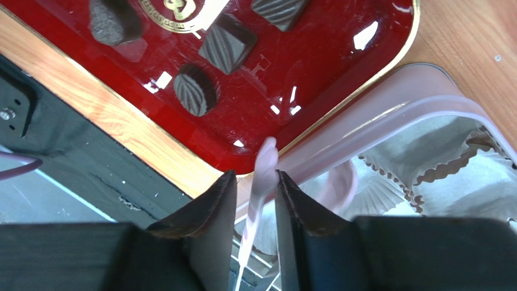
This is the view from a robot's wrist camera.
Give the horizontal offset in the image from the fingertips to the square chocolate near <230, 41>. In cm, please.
1.3 cm left
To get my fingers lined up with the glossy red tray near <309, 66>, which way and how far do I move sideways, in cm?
3.4 cm right
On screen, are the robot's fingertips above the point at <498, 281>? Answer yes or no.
yes
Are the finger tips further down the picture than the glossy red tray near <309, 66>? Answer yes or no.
yes
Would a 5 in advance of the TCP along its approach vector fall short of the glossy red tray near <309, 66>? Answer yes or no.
no
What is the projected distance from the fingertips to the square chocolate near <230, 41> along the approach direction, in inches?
2.3 in
